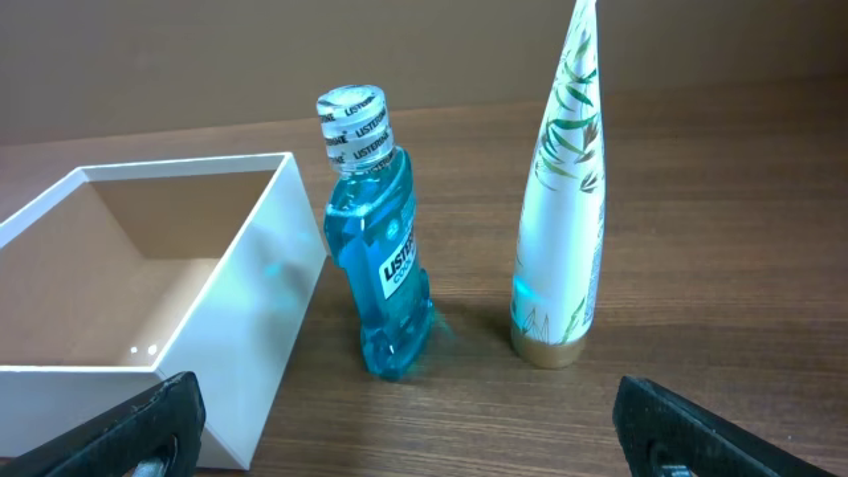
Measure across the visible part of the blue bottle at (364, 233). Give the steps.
Actual size ≈ 4.7 cm
Endpoints: (325, 239), (412, 226)
Size in pixels = √((412 - 325)² + (239 - 226)²) = 88 px
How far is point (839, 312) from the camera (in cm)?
27.5
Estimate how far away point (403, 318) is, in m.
0.262
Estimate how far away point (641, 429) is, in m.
0.085
